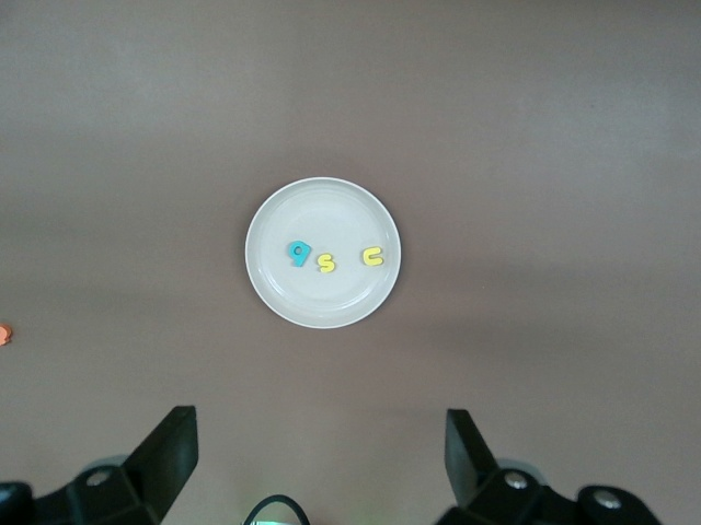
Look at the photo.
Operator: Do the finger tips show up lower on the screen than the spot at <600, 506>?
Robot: No.
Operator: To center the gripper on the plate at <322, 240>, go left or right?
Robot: Left.
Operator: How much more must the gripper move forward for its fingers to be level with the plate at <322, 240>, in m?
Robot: 0.403m.
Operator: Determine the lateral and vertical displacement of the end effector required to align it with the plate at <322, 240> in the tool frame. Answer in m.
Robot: Left 0.026m, up 0.045m.
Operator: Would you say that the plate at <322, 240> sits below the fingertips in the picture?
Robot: No.
